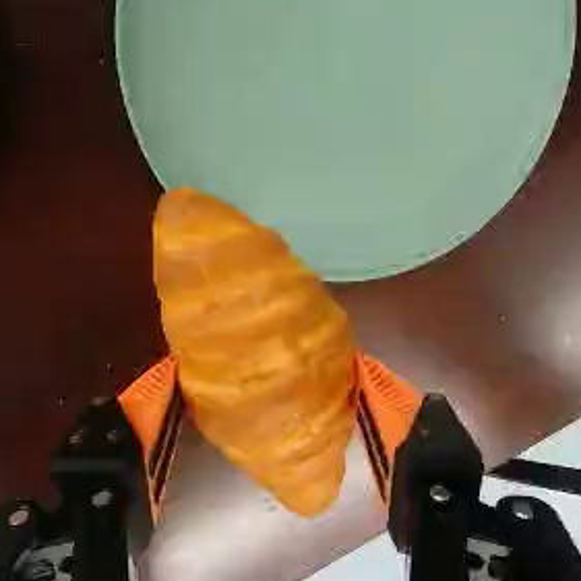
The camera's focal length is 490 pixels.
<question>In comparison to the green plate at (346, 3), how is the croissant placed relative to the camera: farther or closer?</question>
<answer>closer</answer>
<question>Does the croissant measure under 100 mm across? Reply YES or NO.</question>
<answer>YES</answer>
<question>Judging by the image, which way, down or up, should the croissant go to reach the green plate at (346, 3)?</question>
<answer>up</answer>
